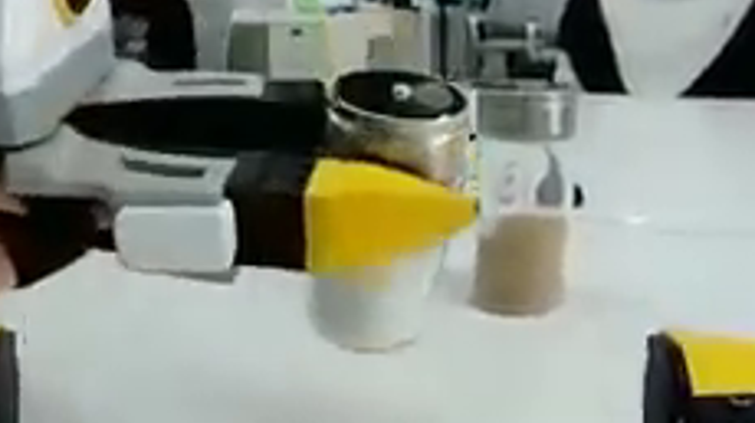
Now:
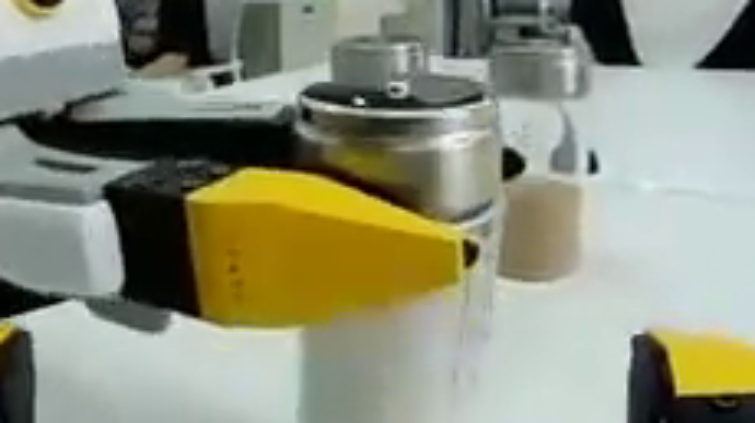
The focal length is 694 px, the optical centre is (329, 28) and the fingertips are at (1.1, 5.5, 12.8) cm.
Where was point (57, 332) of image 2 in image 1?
[47, 340]
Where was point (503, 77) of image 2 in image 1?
[490, 119]
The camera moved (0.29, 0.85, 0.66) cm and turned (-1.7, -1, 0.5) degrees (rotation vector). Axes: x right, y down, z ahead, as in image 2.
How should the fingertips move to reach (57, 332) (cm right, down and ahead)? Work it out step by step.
Same point in image 1: (47, 340)
Lens distortion: too large to triangulate
Depth by eye ≈ 29.0 cm
Right of the camera ≈ -13.0 cm
Down from the camera ≈ 14.6 cm
From the fingertips = (right, down, depth) − fingertips = (-13.0, 14.6, 29.0) − (1.1, 5.5, 12.8) = (-14.1, 9.1, 16.2) cm
Would the fingertips close on that exact spot? no
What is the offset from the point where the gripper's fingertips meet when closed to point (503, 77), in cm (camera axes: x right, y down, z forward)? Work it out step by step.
Same point in image 1: (490, 119)
Lens distortion: too large to triangulate
Depth by eye ≈ 34.3 cm
Right of the camera ≈ 8.8 cm
Down from the camera ≈ 2.5 cm
From the fingertips = (right, down, depth) − fingertips = (8.8, 2.5, 34.3) − (1.1, 5.5, 12.8) = (7.7, -3.0, 21.5) cm
Would the fingertips close on that exact spot? no
